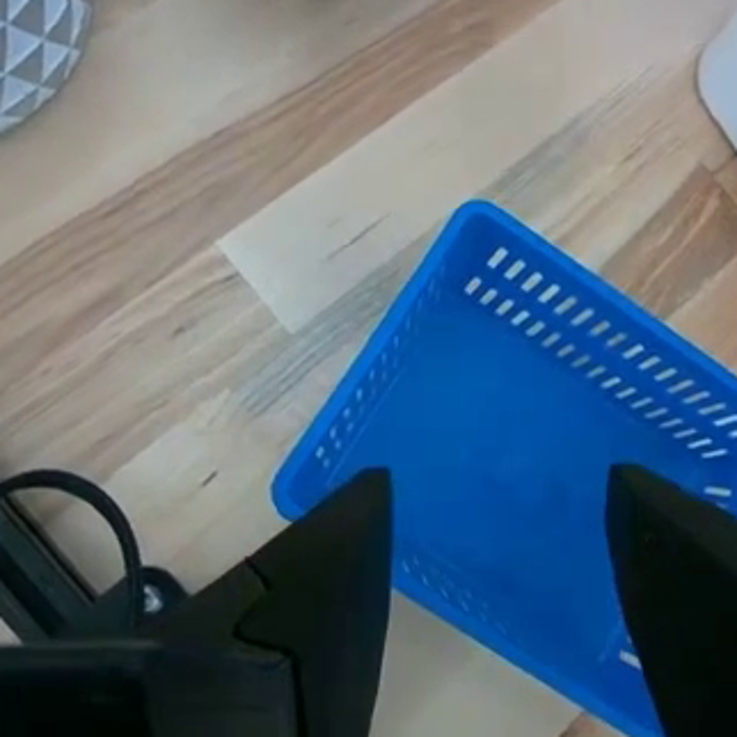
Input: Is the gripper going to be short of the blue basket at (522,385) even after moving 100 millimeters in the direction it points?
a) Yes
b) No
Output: a) Yes
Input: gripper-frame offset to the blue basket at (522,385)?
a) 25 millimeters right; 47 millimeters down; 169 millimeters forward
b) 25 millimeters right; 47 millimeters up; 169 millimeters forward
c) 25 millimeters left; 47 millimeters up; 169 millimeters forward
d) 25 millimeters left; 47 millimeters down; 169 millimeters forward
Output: a) 25 millimeters right; 47 millimeters down; 169 millimeters forward
